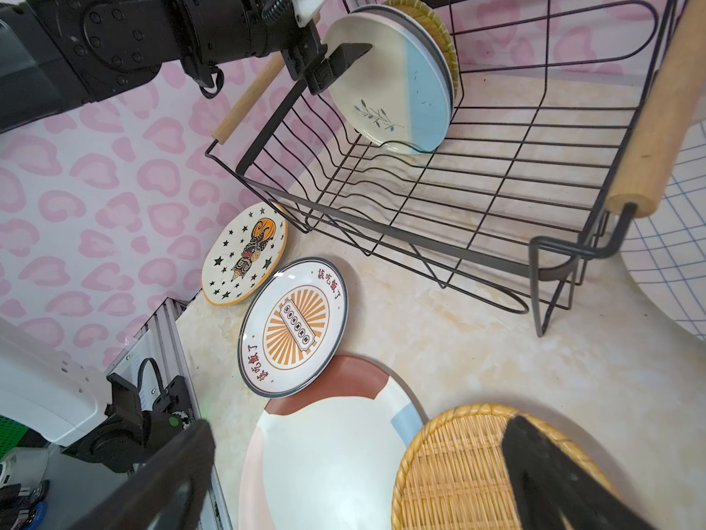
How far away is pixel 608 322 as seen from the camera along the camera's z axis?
26.8cm

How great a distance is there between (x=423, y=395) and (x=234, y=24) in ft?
1.235

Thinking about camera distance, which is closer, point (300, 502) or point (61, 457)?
point (300, 502)

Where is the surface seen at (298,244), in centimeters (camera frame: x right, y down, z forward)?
(-9.9, -3.5, 53.8)

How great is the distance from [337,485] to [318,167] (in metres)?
0.513

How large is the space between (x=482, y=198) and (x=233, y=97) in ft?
1.641

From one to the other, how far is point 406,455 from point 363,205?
1.123ft

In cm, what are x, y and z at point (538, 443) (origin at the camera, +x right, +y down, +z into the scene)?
(4.7, 4.2, 7.4)

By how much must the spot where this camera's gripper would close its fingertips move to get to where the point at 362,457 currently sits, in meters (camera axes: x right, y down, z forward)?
(0.010, 0.144, 0.225)

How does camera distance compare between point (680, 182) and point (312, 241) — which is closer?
point (680, 182)

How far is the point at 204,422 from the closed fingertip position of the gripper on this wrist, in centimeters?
4.7

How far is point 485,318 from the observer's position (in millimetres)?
323

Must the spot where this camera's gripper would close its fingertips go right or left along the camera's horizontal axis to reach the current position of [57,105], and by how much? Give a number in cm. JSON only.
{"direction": "left", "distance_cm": 21.1}

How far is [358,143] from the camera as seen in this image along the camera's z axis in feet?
1.855

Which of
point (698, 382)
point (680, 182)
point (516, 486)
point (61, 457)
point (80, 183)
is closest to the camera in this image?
point (516, 486)

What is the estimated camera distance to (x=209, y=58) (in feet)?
0.848

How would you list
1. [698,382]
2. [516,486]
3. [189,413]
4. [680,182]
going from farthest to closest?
[189,413]
[680,182]
[698,382]
[516,486]

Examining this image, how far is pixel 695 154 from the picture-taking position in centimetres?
28.8

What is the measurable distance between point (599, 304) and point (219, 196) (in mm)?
666

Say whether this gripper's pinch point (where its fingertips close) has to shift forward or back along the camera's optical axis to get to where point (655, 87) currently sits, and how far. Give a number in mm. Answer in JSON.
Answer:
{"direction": "forward", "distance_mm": 50}

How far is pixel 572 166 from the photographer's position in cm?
35.0

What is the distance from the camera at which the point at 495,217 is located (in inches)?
14.56

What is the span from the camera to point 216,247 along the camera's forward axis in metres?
0.639

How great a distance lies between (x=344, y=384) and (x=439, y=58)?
1.263 feet

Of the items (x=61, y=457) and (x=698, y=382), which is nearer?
(x=698, y=382)

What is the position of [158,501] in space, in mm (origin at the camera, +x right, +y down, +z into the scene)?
(-48, 54, 72)

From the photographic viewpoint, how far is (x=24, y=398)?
297 mm
